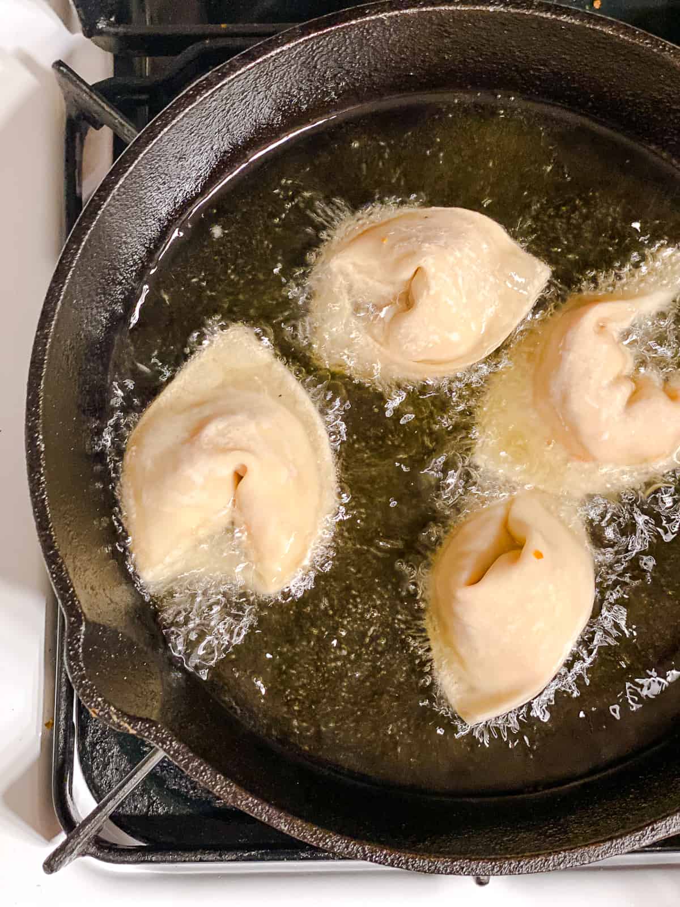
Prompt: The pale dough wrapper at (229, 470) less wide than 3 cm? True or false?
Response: False

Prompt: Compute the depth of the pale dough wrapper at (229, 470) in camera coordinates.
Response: 34.6 cm

